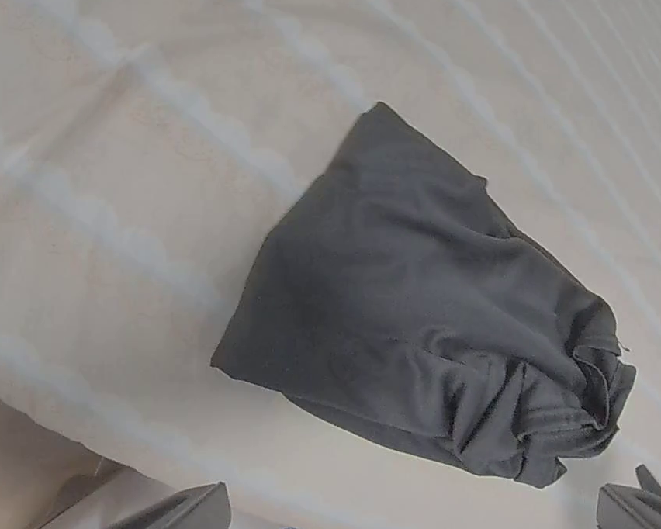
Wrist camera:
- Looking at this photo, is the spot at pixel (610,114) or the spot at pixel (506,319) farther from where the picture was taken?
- the spot at pixel (610,114)
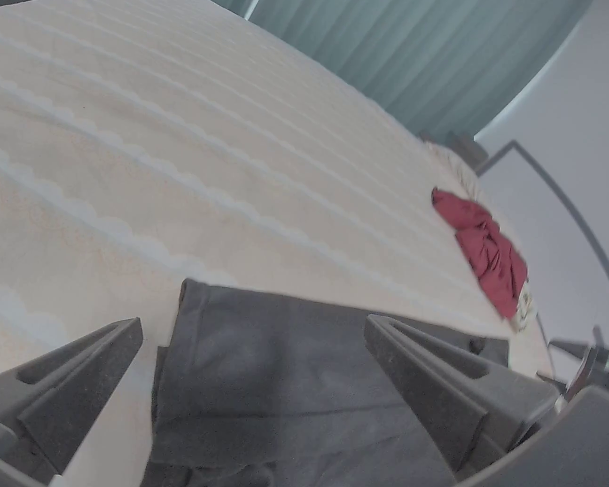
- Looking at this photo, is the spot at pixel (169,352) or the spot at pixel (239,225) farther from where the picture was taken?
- the spot at pixel (239,225)
